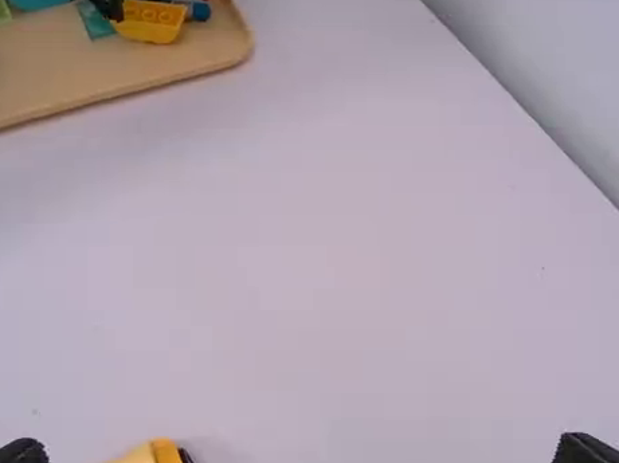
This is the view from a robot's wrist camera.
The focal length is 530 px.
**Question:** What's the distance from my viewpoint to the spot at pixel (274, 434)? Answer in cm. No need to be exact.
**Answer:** roughly 31 cm

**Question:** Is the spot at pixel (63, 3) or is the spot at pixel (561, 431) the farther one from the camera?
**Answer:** the spot at pixel (63, 3)

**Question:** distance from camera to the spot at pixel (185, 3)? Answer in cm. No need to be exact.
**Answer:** roughly 52 cm

